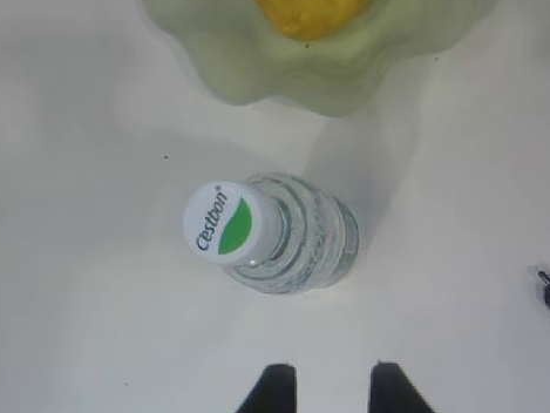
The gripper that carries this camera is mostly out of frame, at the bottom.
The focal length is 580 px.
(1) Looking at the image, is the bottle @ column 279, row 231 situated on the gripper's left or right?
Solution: left
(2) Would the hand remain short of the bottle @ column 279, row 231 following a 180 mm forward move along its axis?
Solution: no
